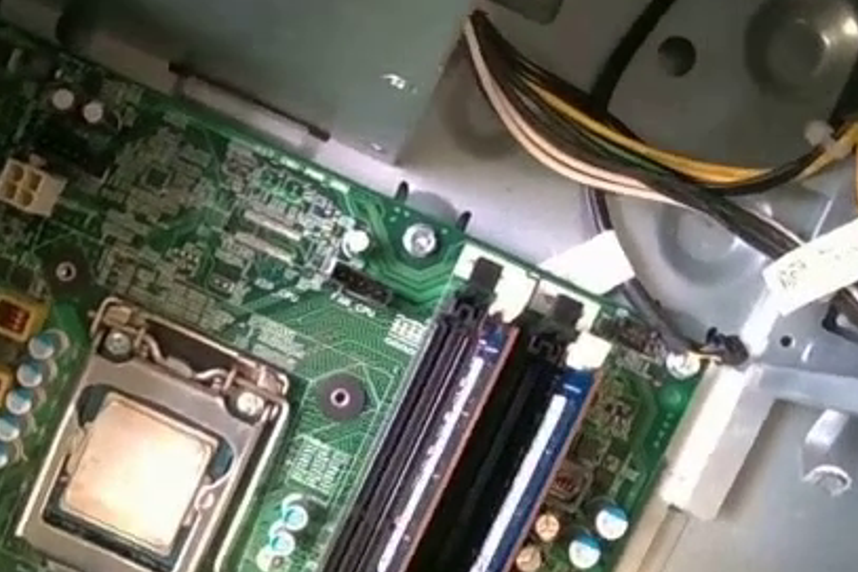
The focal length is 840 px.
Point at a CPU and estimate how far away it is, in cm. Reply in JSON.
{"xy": [135, 482], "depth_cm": 20.7}
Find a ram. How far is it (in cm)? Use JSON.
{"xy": [439, 454], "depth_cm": 18.2}
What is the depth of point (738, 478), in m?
0.226
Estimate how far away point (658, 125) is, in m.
0.212
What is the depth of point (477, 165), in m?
0.214
